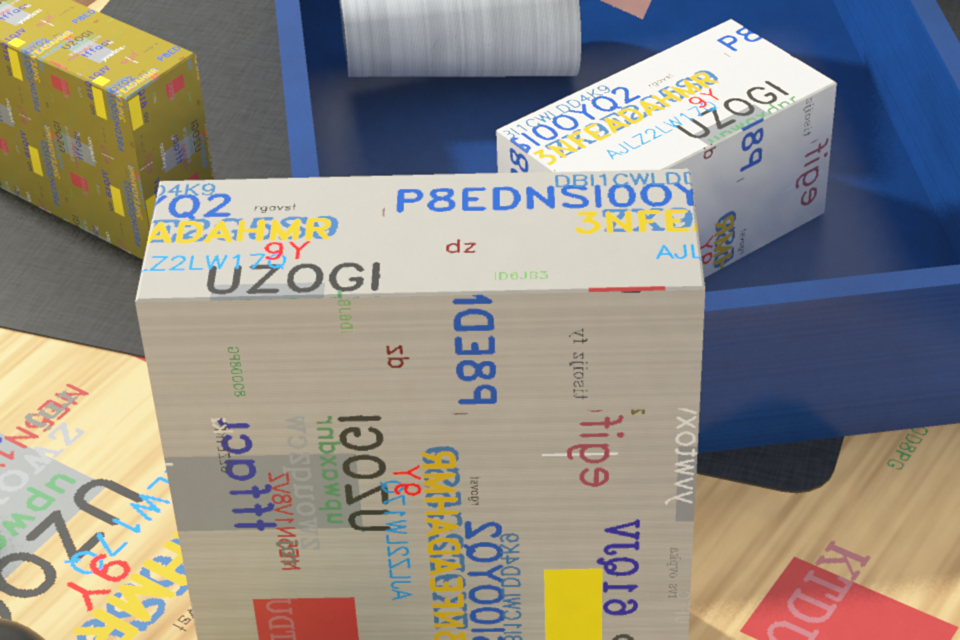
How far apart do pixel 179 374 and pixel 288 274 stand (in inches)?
1.84

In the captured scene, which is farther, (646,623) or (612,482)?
(646,623)

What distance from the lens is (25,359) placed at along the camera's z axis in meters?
0.896

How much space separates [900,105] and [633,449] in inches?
15.66

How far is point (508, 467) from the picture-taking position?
2.133 feet

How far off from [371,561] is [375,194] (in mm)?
123

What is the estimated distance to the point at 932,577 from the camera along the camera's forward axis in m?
0.783

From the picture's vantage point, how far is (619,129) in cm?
87.9

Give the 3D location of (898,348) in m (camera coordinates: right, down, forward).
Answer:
(0.164, 0.011, 0.813)

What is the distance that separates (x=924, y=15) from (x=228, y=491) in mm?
442

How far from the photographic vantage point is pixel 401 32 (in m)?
0.994

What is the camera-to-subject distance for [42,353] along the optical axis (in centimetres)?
89.9

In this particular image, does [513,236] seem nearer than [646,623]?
Yes

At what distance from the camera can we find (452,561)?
0.678 m

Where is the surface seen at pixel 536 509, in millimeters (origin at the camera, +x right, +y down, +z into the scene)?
(18, 61, 662)

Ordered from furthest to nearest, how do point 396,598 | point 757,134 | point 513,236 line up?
point 757,134
point 396,598
point 513,236

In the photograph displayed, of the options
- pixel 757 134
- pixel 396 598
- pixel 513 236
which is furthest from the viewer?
pixel 757 134

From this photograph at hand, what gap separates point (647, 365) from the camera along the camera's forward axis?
2.041 ft

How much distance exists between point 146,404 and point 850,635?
1.010 feet

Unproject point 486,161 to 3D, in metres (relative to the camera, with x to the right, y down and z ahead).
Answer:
(0.003, -0.075, 0.988)

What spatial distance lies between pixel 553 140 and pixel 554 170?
0.069ft

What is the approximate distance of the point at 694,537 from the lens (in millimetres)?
803
